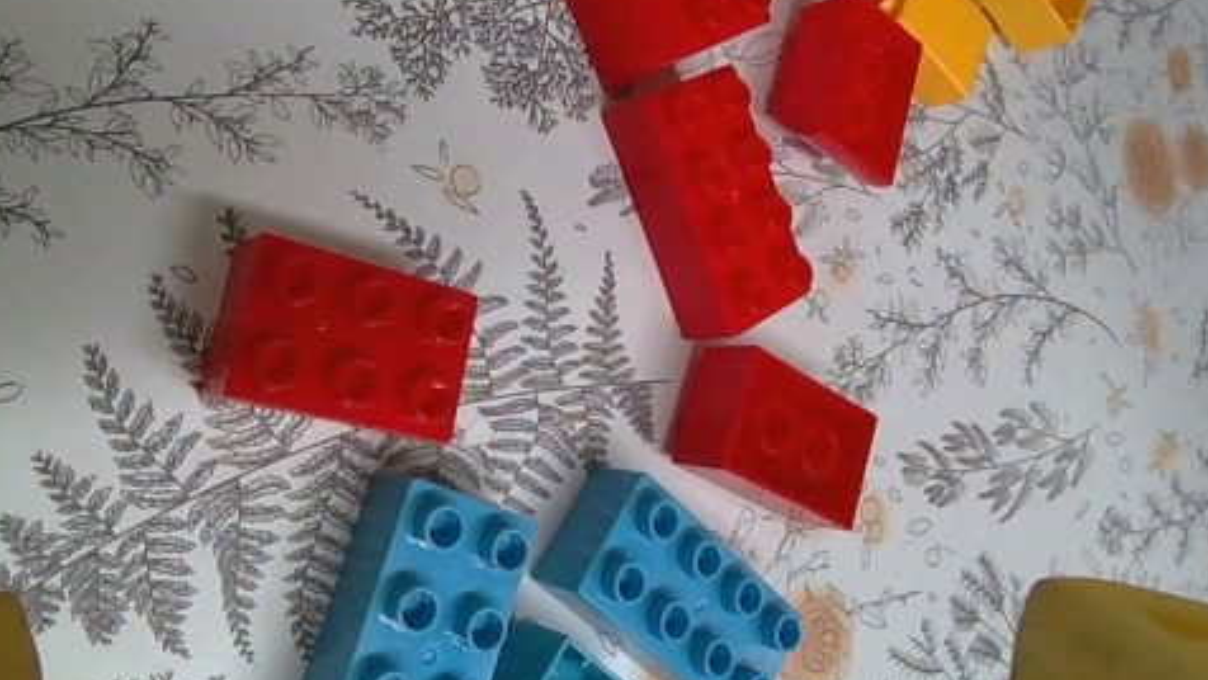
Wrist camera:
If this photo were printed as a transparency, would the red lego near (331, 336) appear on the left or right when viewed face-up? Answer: left
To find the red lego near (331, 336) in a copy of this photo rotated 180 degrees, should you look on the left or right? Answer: right
